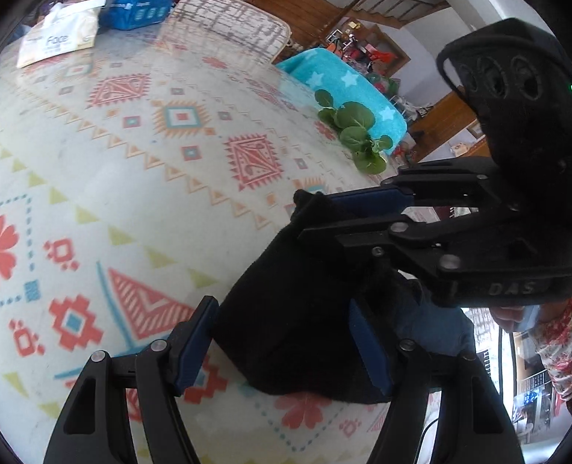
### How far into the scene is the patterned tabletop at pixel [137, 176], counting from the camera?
14.1 cm

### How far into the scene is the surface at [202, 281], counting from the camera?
13.8 cm

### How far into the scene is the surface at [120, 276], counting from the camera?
10.6 cm

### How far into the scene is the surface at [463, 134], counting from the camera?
216.4 cm

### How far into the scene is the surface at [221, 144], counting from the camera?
21.2 cm

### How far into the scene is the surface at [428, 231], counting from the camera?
7.2 cm

